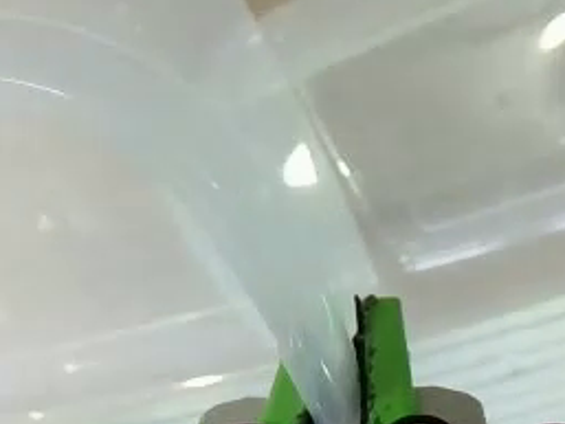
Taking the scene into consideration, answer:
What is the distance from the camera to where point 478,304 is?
423 mm

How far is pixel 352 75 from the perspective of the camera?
33.8 cm

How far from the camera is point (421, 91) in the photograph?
1.118 feet

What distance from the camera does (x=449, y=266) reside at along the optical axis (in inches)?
15.95

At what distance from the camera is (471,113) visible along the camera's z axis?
13.60 inches

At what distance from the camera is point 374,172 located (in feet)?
1.214

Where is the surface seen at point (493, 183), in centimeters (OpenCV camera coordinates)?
(10.0, -1.3, 36.9)

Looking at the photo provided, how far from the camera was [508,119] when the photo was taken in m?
0.346

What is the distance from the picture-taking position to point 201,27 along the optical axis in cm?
31.8

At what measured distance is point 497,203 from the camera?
0.377 meters
